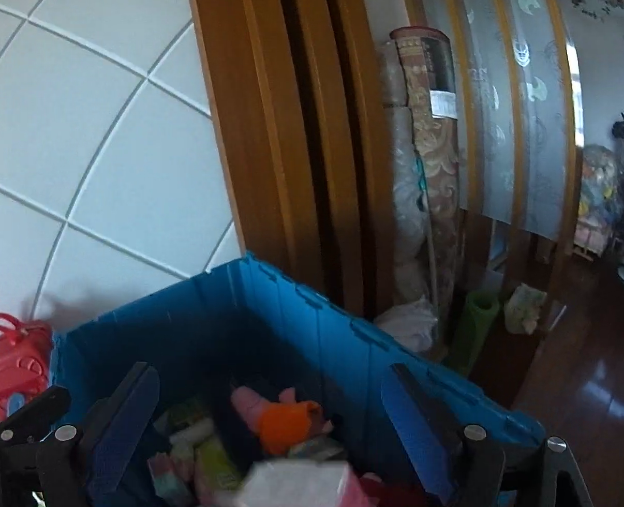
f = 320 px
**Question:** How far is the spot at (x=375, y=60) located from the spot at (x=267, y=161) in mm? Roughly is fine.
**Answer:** 468 millimeters

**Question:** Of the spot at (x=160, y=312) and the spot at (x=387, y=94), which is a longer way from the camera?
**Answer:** The spot at (x=387, y=94)

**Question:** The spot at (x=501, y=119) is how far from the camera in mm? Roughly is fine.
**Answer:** 999 millimeters

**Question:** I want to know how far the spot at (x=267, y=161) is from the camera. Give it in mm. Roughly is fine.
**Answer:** 794 millimeters

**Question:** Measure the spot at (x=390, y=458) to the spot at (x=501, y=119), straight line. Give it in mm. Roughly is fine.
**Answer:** 1194 millimeters

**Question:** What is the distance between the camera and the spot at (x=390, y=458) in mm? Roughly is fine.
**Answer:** 371 millimeters

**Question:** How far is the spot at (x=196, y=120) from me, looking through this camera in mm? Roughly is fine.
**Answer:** 767 millimeters

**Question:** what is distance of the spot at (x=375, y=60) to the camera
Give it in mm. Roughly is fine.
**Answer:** 824 millimeters

